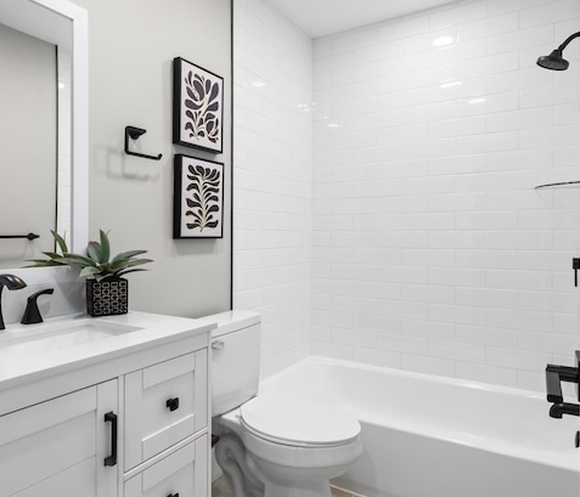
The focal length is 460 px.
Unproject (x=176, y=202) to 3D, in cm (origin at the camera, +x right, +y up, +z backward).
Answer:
(-52, 21, -205)

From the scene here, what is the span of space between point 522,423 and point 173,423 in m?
2.02

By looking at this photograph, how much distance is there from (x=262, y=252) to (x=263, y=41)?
124 centimetres

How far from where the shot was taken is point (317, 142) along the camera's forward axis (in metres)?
3.18

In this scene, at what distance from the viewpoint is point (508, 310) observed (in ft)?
8.65

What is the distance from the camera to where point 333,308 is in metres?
3.15

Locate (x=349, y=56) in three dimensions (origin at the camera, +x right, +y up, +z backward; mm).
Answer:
(394, 1285, -3053)

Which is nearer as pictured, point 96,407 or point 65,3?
point 96,407

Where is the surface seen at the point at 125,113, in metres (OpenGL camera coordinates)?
(-0.66, 0.55, -1.80)

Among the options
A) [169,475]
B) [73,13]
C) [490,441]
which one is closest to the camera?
[169,475]

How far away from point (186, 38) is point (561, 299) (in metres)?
2.33

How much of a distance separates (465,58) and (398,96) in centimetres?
42

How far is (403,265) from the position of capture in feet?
9.57

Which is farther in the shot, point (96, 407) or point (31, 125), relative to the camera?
point (31, 125)

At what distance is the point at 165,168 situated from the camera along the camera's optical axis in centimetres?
201

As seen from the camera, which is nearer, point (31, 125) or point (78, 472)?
point (78, 472)

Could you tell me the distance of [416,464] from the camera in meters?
2.17

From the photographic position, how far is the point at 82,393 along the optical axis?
1.05 meters

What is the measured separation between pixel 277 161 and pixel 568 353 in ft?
6.27

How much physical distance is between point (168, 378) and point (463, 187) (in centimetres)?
211

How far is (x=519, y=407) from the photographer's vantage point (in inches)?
100

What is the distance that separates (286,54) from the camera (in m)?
2.88

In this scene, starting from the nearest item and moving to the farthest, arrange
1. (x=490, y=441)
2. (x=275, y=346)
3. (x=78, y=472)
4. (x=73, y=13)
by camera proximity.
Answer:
(x=78, y=472) → (x=73, y=13) → (x=490, y=441) → (x=275, y=346)
